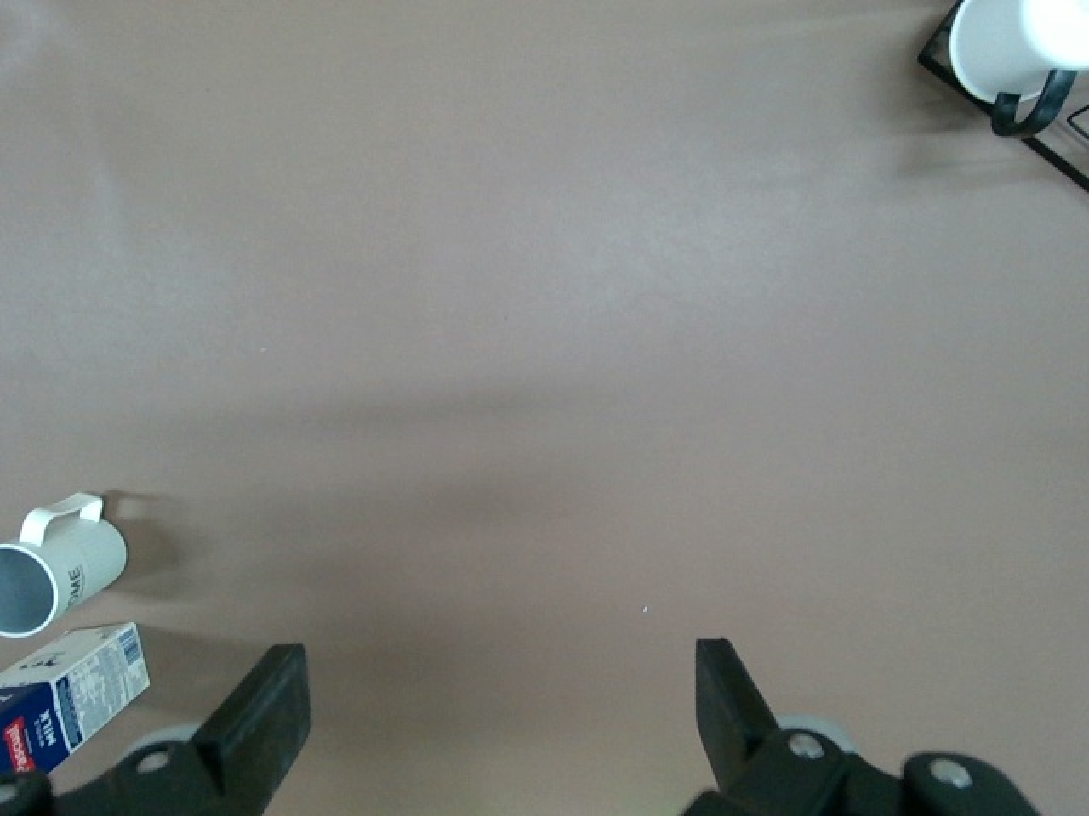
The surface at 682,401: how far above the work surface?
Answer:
0.000 m
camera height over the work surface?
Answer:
0.600 m
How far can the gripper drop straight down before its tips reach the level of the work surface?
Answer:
0.448 m
